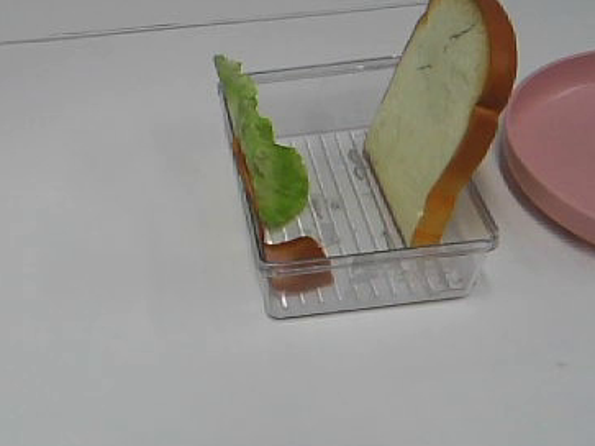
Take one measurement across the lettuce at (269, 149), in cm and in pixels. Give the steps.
Actual size ~ 9.1 cm
Edges: (247, 76), (290, 218)
Size in pixels = sqrt((290 - 247)**2 + (218 - 76)**2) = 148 px
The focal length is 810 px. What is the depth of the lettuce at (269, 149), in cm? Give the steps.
Distance from the camera = focal length * actual size / size in pixels = 810 * 9.1 / 148 = 49.8 cm
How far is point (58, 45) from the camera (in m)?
0.684
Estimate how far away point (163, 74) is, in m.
0.648
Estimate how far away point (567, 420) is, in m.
0.422
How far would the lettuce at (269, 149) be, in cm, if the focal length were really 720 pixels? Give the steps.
Distance from the camera = focal length * actual size / size in pixels = 720 * 9.1 / 148 = 44.3 cm
